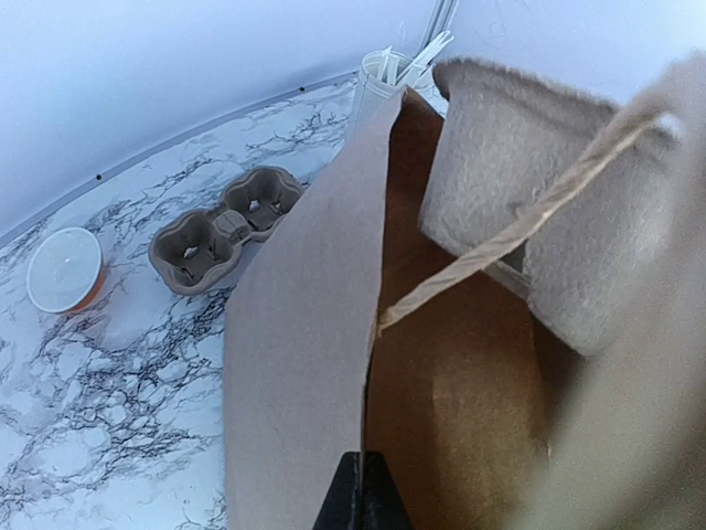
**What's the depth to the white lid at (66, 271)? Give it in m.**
0.390 m.

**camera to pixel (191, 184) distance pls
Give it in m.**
0.509 m.

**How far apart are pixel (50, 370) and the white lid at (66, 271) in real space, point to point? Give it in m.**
0.133 m.

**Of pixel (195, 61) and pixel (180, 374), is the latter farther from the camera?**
No.

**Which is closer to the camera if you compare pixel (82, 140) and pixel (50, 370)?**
Pixel (50, 370).

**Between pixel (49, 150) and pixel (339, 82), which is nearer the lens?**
Pixel (49, 150).

